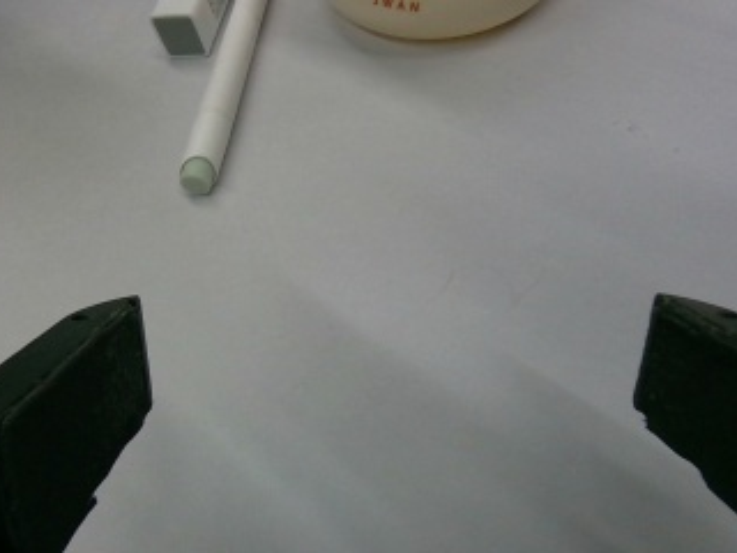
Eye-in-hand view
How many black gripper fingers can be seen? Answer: There are two black gripper fingers.
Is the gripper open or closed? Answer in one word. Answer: Open
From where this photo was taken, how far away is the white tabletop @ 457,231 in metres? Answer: 0.150
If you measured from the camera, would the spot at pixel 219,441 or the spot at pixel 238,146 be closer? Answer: spot at pixel 219,441
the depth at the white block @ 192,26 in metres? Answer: 0.194
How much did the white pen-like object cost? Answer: The photo doesn't show its price, so I can't tell.
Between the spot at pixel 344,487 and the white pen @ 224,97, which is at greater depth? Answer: white pen @ 224,97
